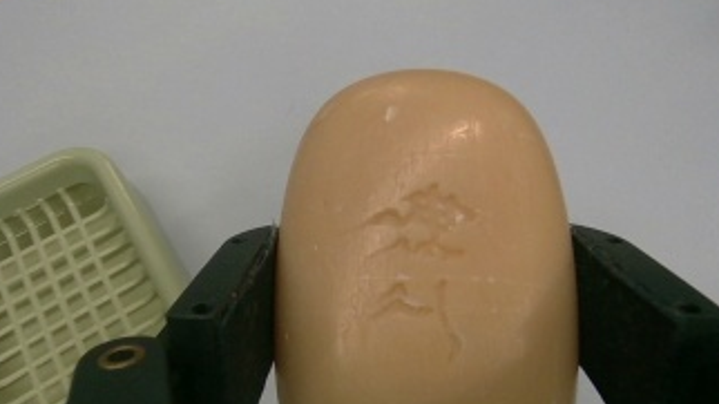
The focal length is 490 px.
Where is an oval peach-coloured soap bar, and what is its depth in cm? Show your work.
Pixel: (425, 282)
Opposite edges: (277, 285), (572, 285)
Size in the image = 572 - 277 = 295 px
Actual size ~ 5.1 cm
Distance = focal length * actual size / size in the image = 490 * 5.1 / 295 = 8.5 cm
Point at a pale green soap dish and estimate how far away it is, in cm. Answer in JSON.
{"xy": [39, 268], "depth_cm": 19.1}
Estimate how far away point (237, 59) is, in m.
0.272
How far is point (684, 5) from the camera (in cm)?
28.5
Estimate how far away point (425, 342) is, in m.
0.075
